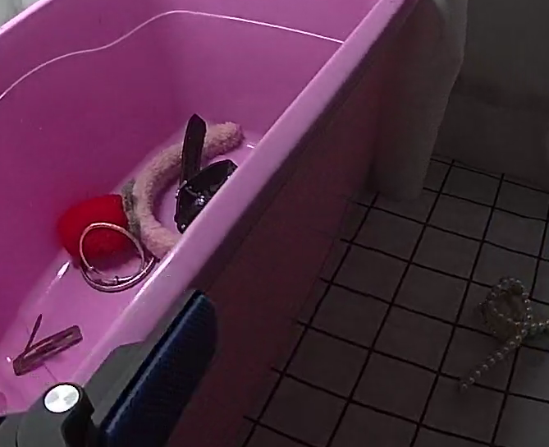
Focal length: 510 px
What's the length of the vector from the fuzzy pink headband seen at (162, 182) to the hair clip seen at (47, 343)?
roughly 16.8 centimetres
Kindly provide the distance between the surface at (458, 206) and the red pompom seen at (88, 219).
roughly 30.0 centimetres
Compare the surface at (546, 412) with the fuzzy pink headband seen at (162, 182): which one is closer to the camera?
the surface at (546, 412)
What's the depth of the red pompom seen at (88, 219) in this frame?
roughly 38.4 centimetres
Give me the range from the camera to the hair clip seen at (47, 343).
roughly 35.4 centimetres
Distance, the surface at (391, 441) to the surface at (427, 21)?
roughly 26.6 centimetres
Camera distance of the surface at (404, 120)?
roughly 35.2 centimetres
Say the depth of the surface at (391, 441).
roughly 28.6 centimetres
